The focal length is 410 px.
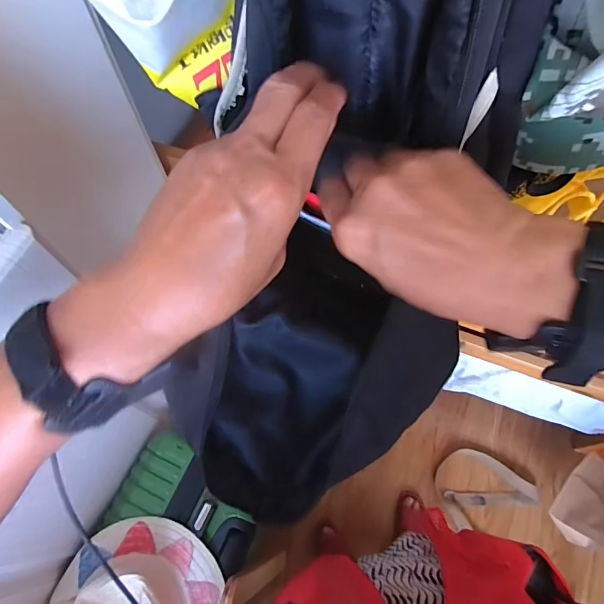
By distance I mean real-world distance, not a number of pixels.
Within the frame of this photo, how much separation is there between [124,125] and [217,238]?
1.869ft

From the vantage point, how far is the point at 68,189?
564 mm

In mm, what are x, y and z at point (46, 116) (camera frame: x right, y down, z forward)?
(-318, -228, 519)

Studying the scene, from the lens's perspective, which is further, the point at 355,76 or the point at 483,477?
the point at 483,477

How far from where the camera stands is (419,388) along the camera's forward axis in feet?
0.854

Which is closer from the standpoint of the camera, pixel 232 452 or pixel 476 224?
pixel 476 224

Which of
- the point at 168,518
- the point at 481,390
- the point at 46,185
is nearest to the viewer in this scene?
the point at 46,185

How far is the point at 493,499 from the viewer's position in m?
1.209

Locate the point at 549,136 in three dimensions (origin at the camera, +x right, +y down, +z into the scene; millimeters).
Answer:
(154, -102, 258)

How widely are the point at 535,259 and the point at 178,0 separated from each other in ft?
0.784

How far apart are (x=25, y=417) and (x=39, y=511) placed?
542mm

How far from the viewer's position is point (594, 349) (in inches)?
6.55

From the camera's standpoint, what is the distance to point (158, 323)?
18.4 cm

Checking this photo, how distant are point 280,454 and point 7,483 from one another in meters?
0.156

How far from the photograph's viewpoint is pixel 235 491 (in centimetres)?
27.6

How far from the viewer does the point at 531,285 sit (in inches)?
6.97

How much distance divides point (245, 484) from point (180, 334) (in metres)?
0.144

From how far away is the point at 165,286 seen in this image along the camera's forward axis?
185 mm

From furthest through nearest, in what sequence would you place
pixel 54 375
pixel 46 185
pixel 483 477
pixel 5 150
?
pixel 483 477 > pixel 46 185 > pixel 5 150 > pixel 54 375

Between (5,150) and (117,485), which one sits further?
(117,485)

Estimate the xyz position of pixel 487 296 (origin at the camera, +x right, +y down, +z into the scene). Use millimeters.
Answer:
(85, -2, 188)

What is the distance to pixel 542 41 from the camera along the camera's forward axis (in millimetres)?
213

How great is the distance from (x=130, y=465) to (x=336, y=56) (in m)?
0.722
